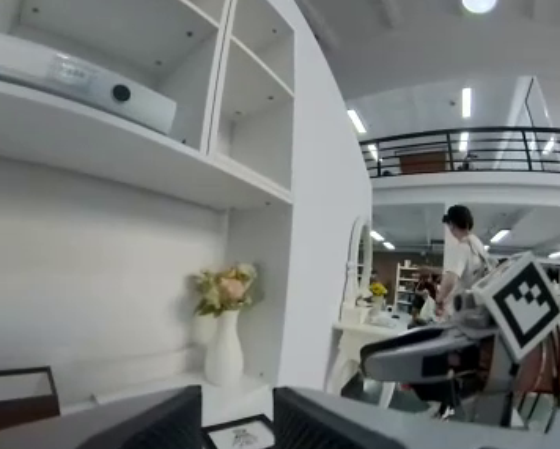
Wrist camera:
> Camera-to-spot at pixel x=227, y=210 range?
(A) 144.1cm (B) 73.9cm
(B)
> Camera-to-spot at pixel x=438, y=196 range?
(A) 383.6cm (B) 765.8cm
(A)
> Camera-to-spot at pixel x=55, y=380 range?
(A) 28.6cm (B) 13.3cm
(A)
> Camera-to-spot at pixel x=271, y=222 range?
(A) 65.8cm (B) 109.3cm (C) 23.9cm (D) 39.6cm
(A)
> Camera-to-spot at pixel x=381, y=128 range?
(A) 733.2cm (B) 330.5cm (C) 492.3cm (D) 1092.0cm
(C)
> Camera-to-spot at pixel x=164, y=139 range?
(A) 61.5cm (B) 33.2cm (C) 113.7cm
(B)
